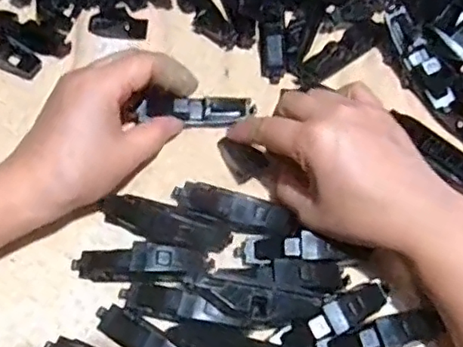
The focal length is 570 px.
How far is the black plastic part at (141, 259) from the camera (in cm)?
33.8
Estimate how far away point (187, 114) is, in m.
0.374
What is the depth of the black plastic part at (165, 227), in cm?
35.1
